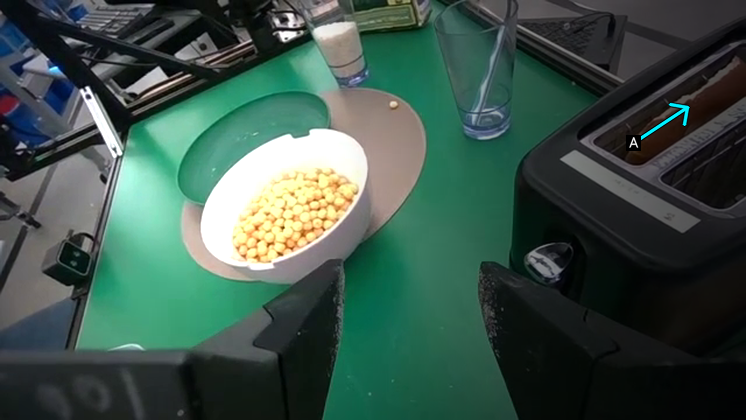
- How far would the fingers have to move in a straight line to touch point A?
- 0.228 metres
